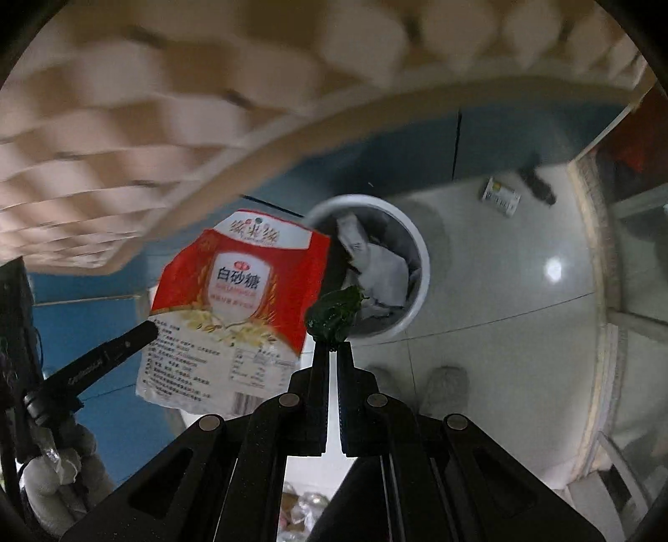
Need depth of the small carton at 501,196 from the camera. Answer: ~51.4 cm.
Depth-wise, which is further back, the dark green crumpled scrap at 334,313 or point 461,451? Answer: The dark green crumpled scrap at 334,313.
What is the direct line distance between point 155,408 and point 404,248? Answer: ~130.2 cm.
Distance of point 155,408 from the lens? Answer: ~91.9 cm.
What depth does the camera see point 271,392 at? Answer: ~17.0 cm.
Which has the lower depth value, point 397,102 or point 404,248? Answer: Point 397,102.
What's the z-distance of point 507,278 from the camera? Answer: ~52.8 cm.
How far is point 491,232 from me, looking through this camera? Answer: ~53.5 cm.
